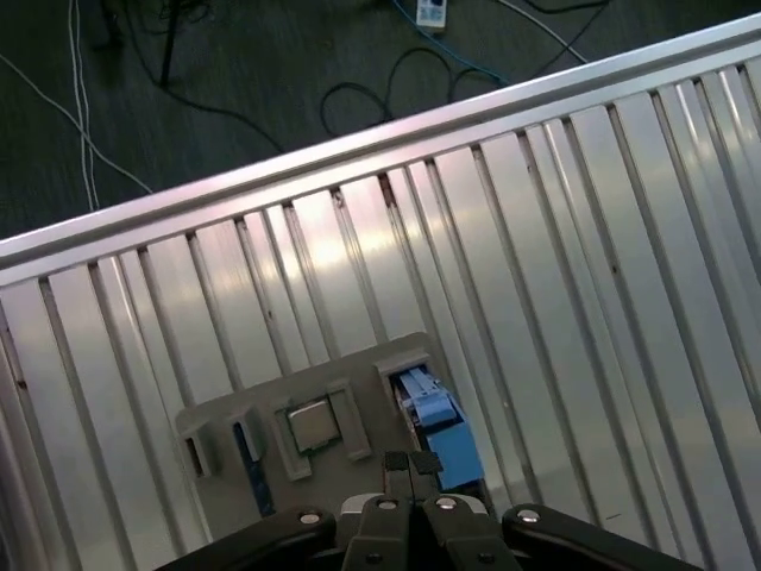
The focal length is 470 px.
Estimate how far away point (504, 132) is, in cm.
38.7
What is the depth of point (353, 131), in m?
1.222
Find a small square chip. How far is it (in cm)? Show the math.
Location: (312, 424)
Edge pixels: (292, 433), (334, 419)
Size in pixels = √((334 - 292)² + (433 - 419)²) = 44 px
Physical size ≈ 3.2 cm
Distance = focal length · physical size / size in pixels = 470 · 3.2 / 44 = 34.2 cm
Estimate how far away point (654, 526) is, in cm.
38.0
